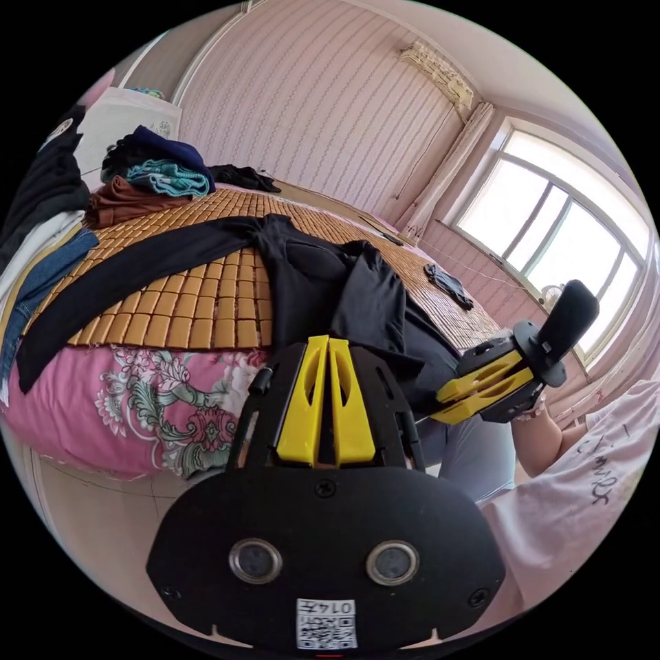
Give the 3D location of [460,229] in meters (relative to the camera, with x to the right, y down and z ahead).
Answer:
(1.608, -1.336, 1.888)

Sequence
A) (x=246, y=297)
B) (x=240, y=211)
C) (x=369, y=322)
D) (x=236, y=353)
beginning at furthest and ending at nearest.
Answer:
(x=240, y=211) > (x=369, y=322) > (x=246, y=297) > (x=236, y=353)

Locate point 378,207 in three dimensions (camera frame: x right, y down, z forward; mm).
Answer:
(594, -1640, 2094)

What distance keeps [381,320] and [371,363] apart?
27.3 cm

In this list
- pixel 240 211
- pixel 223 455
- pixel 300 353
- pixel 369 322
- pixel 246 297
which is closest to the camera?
pixel 300 353

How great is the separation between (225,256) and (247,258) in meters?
0.042

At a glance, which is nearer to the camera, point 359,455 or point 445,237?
point 359,455

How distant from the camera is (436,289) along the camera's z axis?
32.52 inches

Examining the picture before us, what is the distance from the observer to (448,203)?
5.985 ft

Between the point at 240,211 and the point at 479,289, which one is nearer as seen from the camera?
the point at 240,211

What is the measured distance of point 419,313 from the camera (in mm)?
475

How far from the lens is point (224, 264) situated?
29.7 centimetres

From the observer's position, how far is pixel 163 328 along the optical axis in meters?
0.173

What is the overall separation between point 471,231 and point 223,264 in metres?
2.745

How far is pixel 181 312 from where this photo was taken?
0.199 m

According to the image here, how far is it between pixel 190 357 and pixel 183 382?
0.030 meters

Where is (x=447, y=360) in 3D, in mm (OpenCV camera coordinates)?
(262, 53, 390)

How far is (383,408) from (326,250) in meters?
0.413

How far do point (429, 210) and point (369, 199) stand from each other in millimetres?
775

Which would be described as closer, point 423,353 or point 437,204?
point 423,353

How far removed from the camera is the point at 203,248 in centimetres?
28.3

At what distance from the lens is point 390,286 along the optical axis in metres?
0.466

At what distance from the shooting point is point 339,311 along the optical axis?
31.2cm
